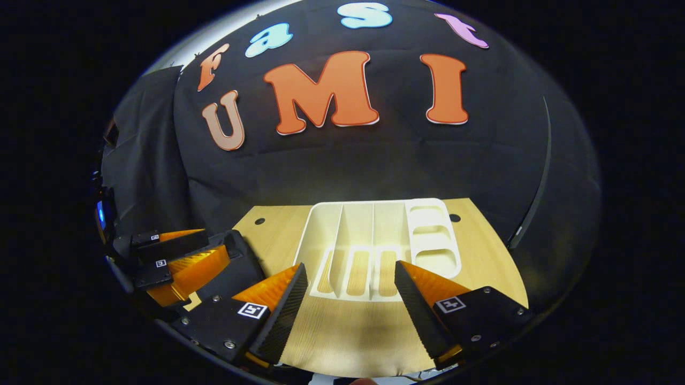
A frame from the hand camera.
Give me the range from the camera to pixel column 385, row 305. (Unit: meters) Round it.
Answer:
About 0.33 m.
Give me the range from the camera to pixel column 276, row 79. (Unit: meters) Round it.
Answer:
About 0.41 m.
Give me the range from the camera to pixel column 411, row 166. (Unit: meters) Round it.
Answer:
About 0.54 m.
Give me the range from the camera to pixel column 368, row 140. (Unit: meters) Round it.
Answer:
About 0.52 m.
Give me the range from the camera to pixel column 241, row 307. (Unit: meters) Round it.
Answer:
About 0.06 m.
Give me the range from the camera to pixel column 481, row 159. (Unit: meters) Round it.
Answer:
About 0.45 m.
